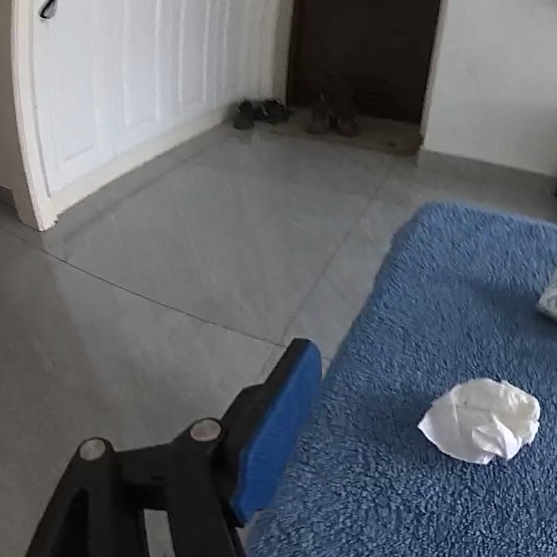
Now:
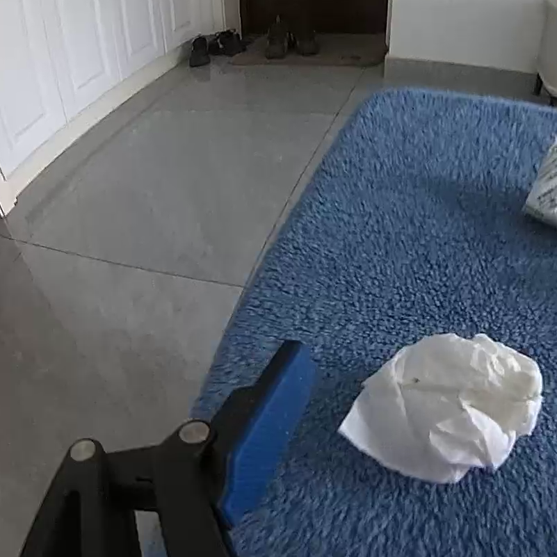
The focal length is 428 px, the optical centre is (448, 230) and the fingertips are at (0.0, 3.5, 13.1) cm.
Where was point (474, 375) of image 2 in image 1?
[500, 402]
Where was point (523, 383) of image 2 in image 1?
[529, 409]
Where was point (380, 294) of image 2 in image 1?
[438, 354]
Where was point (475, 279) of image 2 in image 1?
[500, 351]
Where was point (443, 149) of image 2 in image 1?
[481, 258]
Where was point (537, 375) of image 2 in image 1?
[538, 406]
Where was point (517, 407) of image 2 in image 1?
[524, 423]
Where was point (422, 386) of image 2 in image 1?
[468, 407]
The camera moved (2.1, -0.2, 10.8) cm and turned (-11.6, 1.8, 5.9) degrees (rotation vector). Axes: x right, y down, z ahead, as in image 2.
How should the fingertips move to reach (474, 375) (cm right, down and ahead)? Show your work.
Same point in image 1: (500, 402)
Lens distortion: too large to triangulate
Depth by eye ≈ 13.8 cm
Right of the camera ≈ 0.9 cm
Down from the camera ≈ 4.9 cm
Offset = (right, down, depth) - fingertips = (0.9, 4.9, 13.8) - (0.0, 3.5, 13.1) = (0.9, 1.4, 0.7) cm
Would the fingertips close on that exact spot? maybe
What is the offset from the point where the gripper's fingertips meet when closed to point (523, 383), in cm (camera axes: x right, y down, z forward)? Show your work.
Same point in image 1: (529, 409)
Lens distortion: too large to triangulate
Depth by eye ≈ 13.9 cm
Right of the camera ≈ 2.6 cm
Down from the camera ≈ 5.3 cm
Offset = (right, down, depth) - fingertips = (2.6, 5.3, 13.9) - (0.0, 3.5, 13.1) = (2.6, 1.8, 0.8) cm
Would the fingertips close on that exact spot? no
